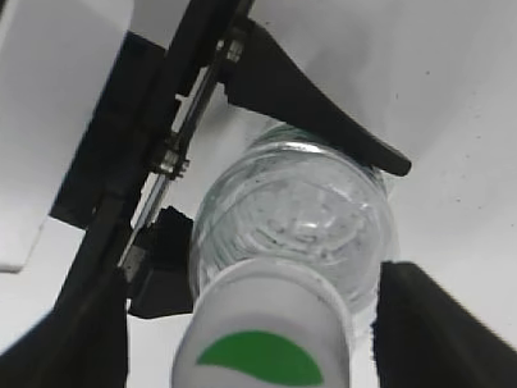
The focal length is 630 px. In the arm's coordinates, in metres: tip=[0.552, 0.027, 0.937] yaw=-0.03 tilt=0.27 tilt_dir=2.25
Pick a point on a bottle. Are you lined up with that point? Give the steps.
Bottle: pixel (291, 242)
Where the gripper would land: (253, 311)
Gap right in the image ≈ 0.003 m
Gap up in the image ≈ 0.001 m
Image right, in the arm's axes = (cos(yaw), sin(yaw)) = (cos(-0.03), sin(-0.03)) = (1.000, -0.030)
Image up, in the arm's axes = (-sin(yaw), cos(yaw)) = (0.030, 1.000)
Move = gap right * image right + gap up * image up = 0.003 * (1.000, -0.030) + 0.001 * (0.030, 1.000) = (0.003, 0.001) m
Goal = tip + move = (0.552, 0.027) + (0.003, 0.001) = (0.555, 0.028) m
Distance to move = sqrt(0.003^2 + 0.001^2) = 0.003 m
Lined up (within 0.02 m)? 0.003 < 0.02, so yes
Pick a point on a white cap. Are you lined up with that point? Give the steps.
White cap: pixel (260, 382)
Where the gripper would land: (253, 311)
Gap right in the image ≈ 0.004 m
Gap up in the image ≈ -0.004 m
Image right, in the arm's axes = (cos(yaw), sin(yaw)) = (cos(-0.03), sin(-0.03)) = (1.000, -0.030)
Image up, in the arm's axes = (-sin(yaw), cos(yaw)) = (0.030, 1.000)
Move = gap right * image right + gap up * image up = 0.004 * (1.000, -0.030) + (-0.004) * (0.030, 1.000) = (0.004, -0.004) m
Goal = tip + move = (0.552, 0.027) + (0.004, -0.004) = (0.556, 0.023) m
Distance to move = sqrt(0.004^2 + (-0.004)^2) = 0.006 m
Lined up (within 0.02 m)? 0.006 < 0.02, so yes
